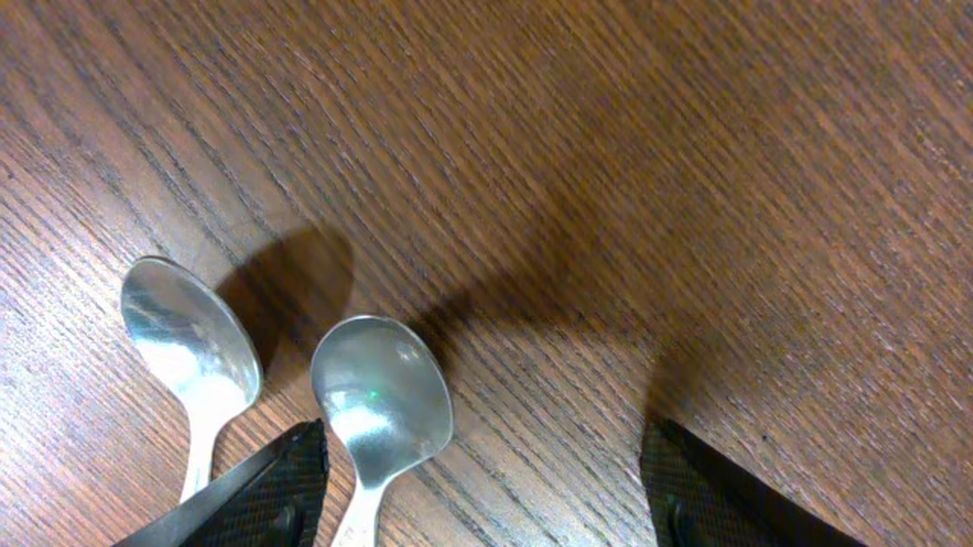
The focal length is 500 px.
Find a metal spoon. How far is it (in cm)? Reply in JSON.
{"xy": [376, 379], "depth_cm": 9.1}
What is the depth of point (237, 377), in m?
0.093
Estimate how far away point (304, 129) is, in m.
0.094
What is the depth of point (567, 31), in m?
0.088
